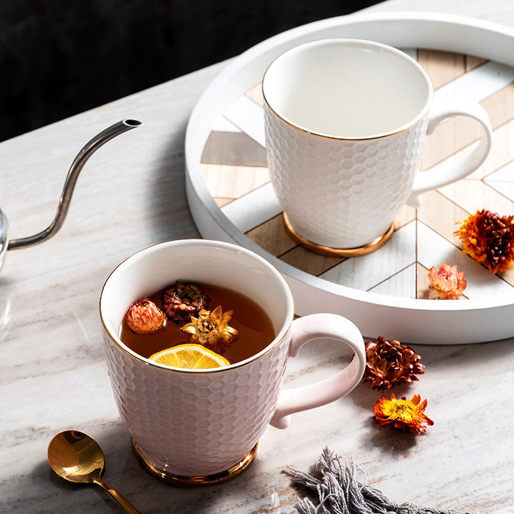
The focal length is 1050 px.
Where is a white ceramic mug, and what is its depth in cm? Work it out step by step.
Pixel: (223, 396)
Opposite edges: (182, 484), (242, 249)
Size in pixels = sqrt((242 - 182)^2 + (484 - 249)^2) = 243 px
True size: about 11.5 cm
Depth = focal length * true size / size in pixels = 1050 * 11.5 / 243 = 49.7 cm
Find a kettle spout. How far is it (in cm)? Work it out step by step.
Pixel: (72, 181)
Opposite edges: (13, 249), (123, 119)
Size in pixels = sqrt((123 - 13)^2 + (249 - 119)^2) = 170 px
True size: about 10.2 cm
Depth = focal length * true size / size in pixels = 1050 * 10.2 / 170 = 63.0 cm
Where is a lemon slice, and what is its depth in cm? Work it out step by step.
Pixel: (189, 357)
Opposite edges: (150, 355), (229, 362)
Size in pixels = sqrt((229 - 150)^2 + (362 - 355)^2) = 79 px
True size: about 3.7 cm
Depth = focal length * true size / size in pixels = 1050 * 3.7 / 79 = 49.2 cm
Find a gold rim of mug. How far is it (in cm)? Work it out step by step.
Pixel: (212, 370)
Opposite edges: (100, 320), (291, 324)
Size in pixels = sqrt((291 - 100)^2 + (324 - 320)^2) = 191 px
True size: about 8.5 cm
Depth = focal length * true size / size in pixels = 1050 * 8.5 / 191 = 46.7 cm
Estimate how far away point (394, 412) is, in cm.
55.3
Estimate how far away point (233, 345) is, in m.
0.517
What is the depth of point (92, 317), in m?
0.619
